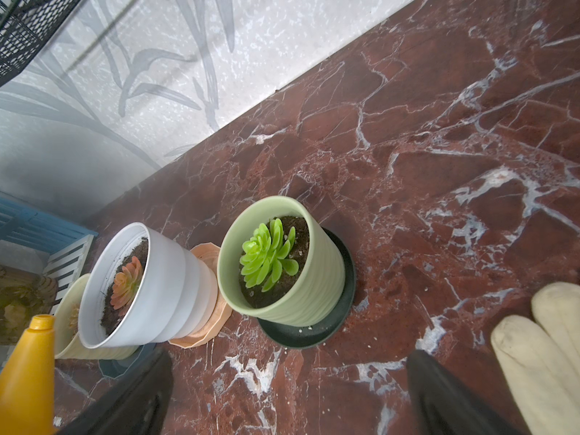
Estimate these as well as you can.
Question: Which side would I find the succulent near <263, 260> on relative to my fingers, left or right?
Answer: The answer is left.

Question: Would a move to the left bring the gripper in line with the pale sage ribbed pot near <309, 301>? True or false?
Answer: False

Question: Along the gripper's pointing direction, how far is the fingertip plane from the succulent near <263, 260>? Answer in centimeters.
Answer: 11.8 cm.

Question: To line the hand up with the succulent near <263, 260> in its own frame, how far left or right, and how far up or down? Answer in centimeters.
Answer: Aligning the claw with the succulent near <263, 260> in the gripper frame takes 2.3 cm to the left and 4.2 cm down.

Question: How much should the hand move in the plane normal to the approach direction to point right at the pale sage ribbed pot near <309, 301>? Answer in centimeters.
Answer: The gripper should go 1.7 cm to the right and 6.2 cm down.

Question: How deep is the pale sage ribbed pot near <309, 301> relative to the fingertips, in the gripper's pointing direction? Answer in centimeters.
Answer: About 9.3 cm, forward only.

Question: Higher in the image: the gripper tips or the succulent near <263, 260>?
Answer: The succulent near <263, 260> is higher in the image.

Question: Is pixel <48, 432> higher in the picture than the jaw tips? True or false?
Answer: False.

